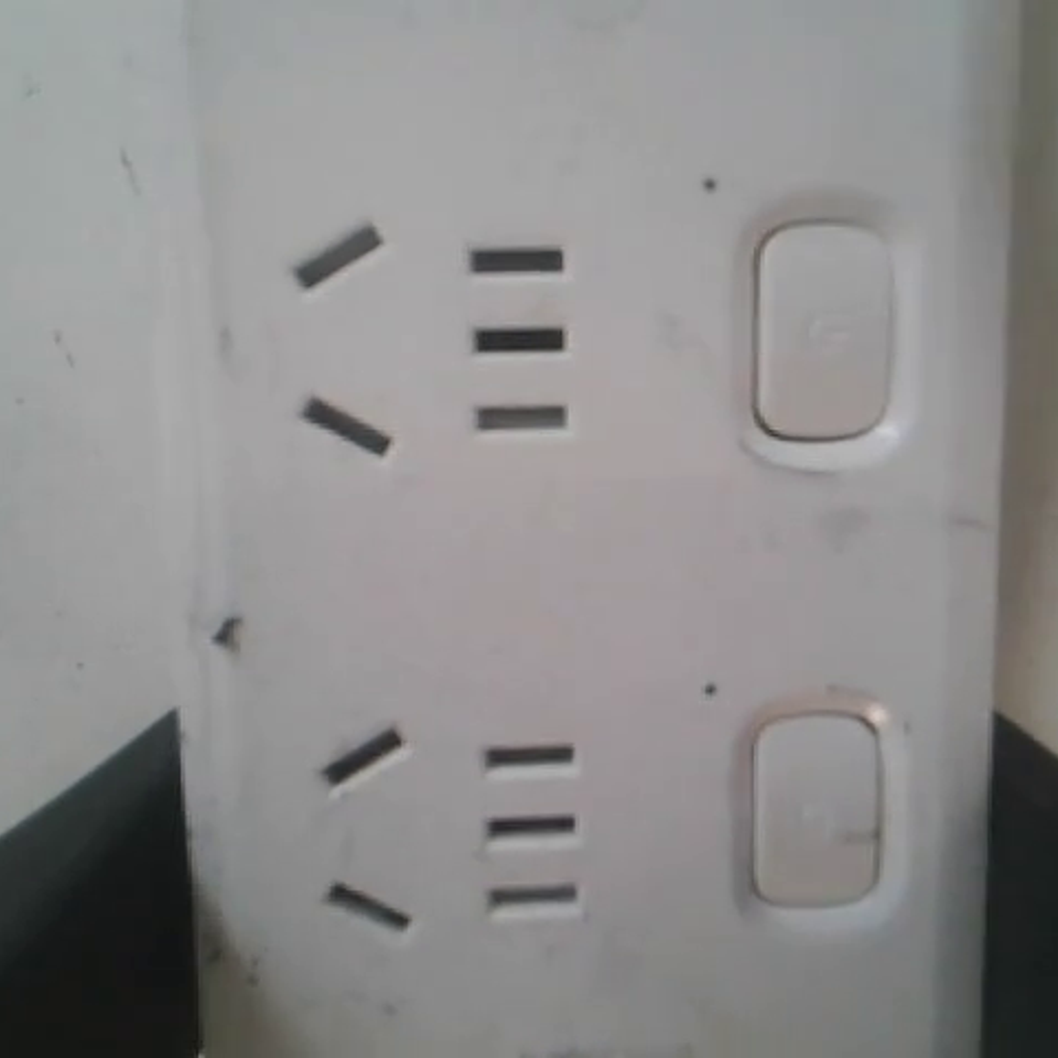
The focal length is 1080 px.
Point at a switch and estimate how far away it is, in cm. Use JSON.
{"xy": [823, 274], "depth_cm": 8.1}
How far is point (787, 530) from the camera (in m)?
0.08
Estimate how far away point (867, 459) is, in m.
0.08
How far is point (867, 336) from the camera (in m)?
0.08
